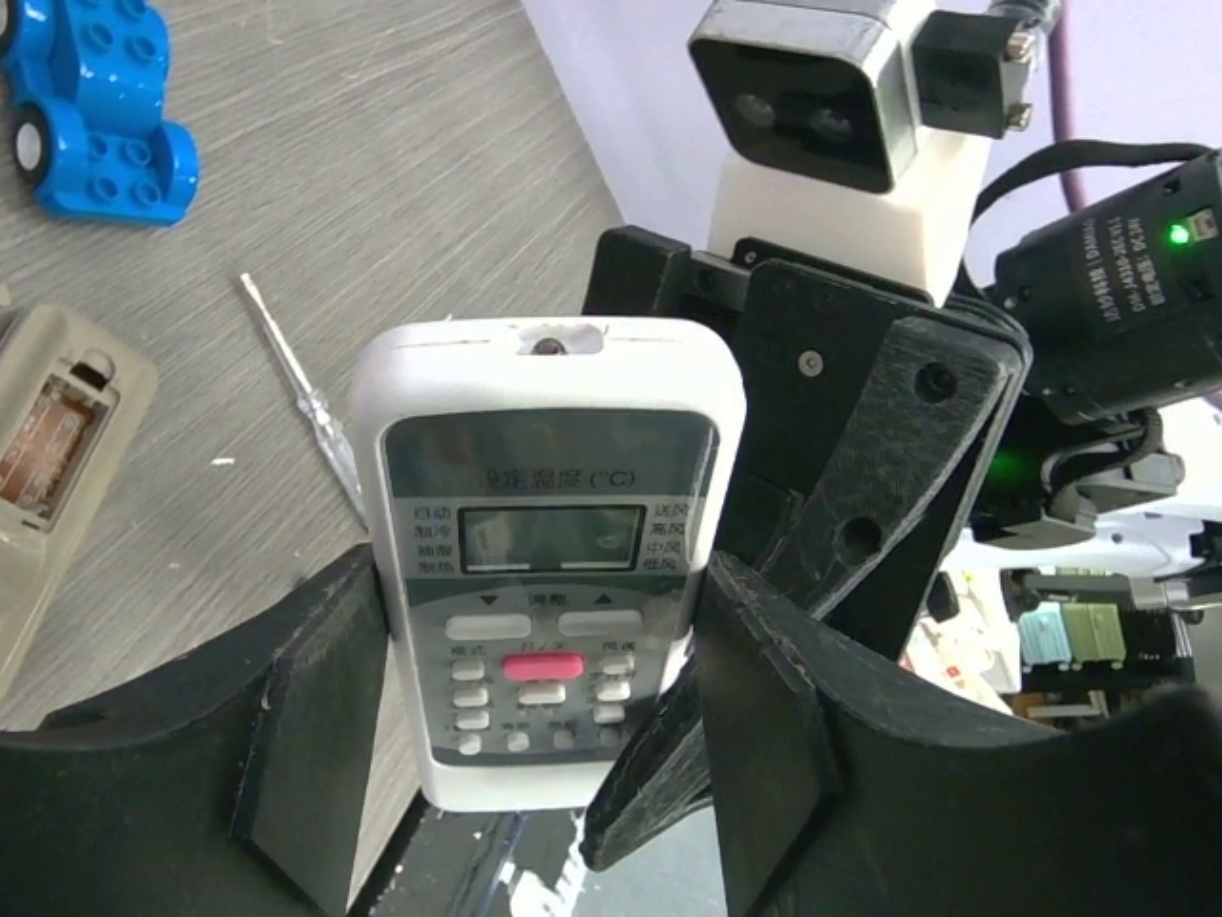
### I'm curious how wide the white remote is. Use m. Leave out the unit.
0.050

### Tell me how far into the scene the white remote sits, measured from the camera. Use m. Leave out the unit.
0.108

